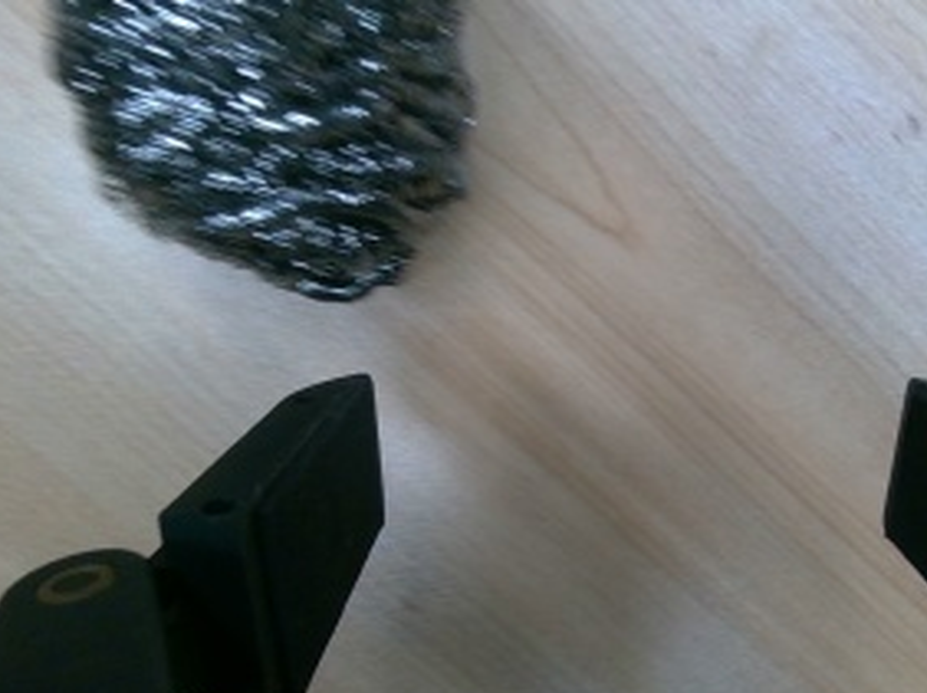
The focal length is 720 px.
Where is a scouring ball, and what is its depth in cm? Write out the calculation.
Pixel: (277, 110)
Edges: (93, 149), (458, 149)
Span in pixels = 458 - 93 = 365 px
Physical span ≈ 4.5 cm
Distance from the camera = focal length × physical span / span in pixels = 720 × 4.5 / 365 = 8.9 cm
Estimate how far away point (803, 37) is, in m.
0.124
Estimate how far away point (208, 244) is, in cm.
9.6
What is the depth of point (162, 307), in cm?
12.8
